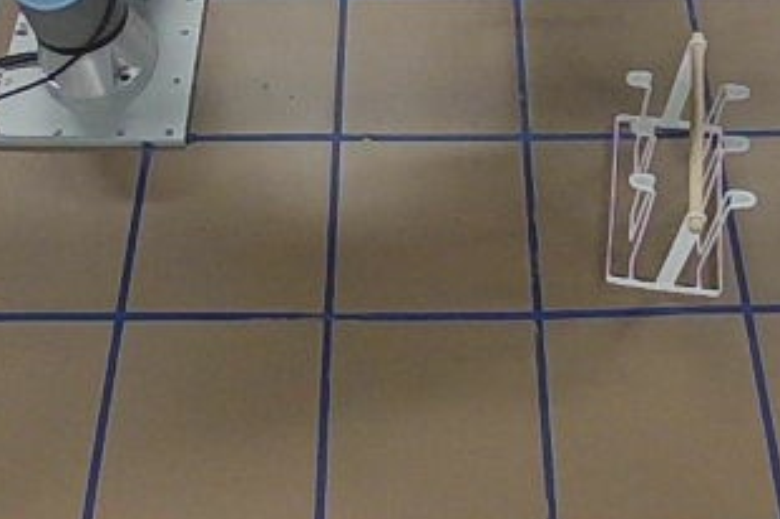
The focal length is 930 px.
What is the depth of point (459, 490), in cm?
96.4
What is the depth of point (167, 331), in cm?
105.4
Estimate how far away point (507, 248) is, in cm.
110.3
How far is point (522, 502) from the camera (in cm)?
95.8
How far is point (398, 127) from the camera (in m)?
1.184
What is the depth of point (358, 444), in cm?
99.1
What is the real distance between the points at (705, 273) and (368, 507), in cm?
46.2
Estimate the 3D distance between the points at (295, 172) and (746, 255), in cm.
55.1
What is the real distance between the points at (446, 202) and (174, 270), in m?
0.333
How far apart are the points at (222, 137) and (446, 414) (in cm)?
45.4
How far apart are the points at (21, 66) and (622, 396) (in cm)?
85.9
